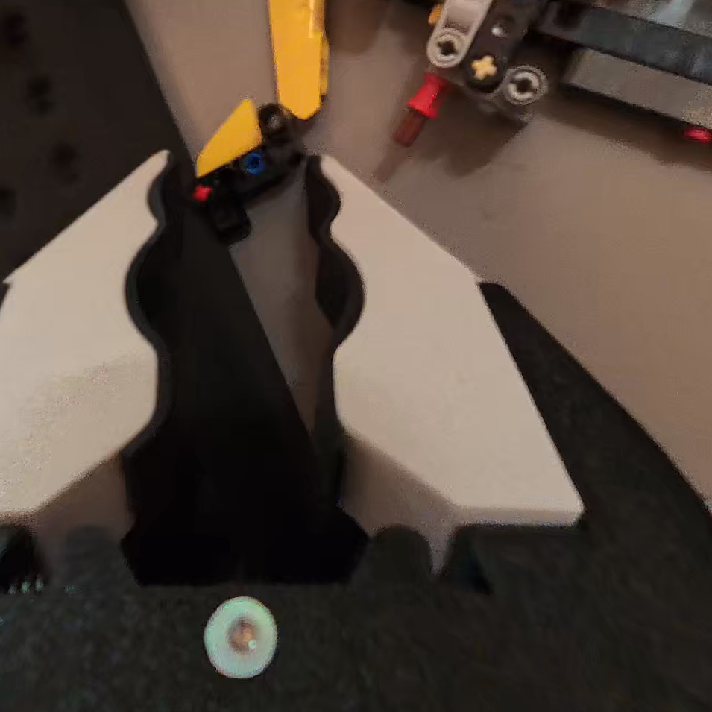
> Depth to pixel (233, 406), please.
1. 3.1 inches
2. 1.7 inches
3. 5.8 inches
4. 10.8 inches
3. 5.8 inches
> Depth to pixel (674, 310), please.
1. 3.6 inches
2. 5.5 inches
2. 5.5 inches
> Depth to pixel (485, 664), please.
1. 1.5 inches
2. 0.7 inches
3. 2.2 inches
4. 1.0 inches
3. 2.2 inches
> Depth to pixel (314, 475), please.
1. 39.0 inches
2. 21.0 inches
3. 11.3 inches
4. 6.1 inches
4. 6.1 inches
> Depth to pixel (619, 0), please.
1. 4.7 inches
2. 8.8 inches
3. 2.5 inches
1. 4.7 inches
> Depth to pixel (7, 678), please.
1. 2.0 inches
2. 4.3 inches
1. 2.0 inches
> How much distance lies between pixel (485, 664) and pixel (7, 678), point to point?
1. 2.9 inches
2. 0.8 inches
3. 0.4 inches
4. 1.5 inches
4. 1.5 inches
